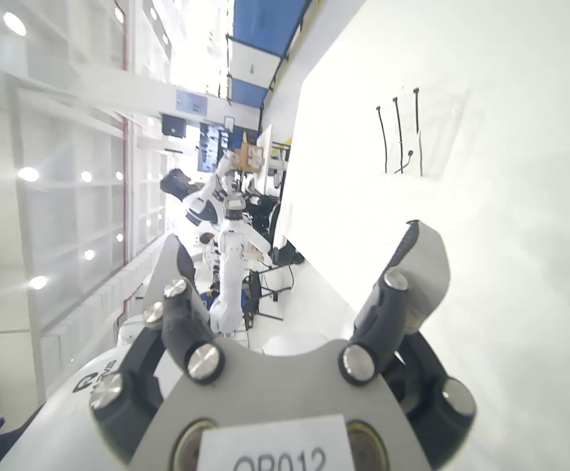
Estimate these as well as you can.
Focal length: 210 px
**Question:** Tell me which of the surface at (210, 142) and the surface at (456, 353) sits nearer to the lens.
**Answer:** surface at (456, 353)

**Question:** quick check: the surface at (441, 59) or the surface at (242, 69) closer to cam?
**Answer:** surface at (441, 59)

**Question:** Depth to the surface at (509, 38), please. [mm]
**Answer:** 182

